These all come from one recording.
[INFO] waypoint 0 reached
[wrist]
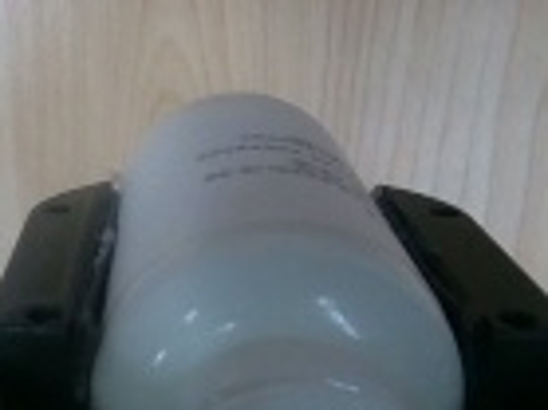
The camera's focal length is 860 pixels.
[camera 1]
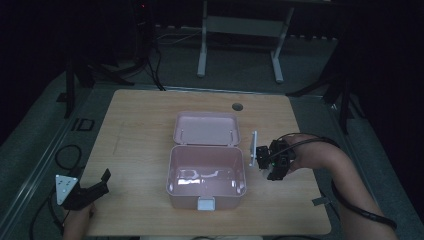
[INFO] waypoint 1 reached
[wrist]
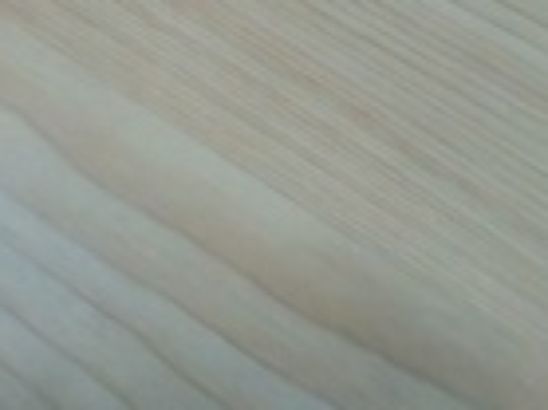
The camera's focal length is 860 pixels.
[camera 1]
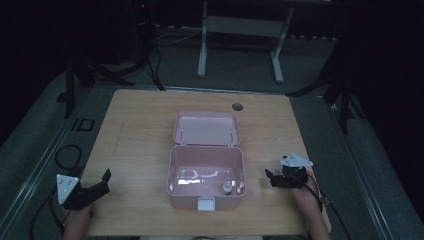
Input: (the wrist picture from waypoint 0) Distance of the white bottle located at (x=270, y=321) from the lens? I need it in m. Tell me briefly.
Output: Its depth is about 0.072 m.
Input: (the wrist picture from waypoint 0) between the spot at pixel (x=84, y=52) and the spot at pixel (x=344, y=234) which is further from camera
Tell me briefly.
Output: The farther one is the spot at pixel (x=84, y=52).
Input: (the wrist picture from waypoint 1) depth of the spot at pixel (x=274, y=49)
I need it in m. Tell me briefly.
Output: About 0.176 m from the camera.
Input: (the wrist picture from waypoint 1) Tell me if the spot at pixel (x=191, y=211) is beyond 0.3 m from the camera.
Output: No.
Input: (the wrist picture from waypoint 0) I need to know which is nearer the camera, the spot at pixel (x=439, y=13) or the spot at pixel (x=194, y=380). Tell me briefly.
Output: The spot at pixel (x=194, y=380) is the nearer one.
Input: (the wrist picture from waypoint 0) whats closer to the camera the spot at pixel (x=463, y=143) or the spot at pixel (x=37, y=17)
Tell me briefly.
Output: The spot at pixel (x=37, y=17), I think.
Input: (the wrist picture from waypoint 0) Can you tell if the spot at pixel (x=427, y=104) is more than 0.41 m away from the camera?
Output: No.
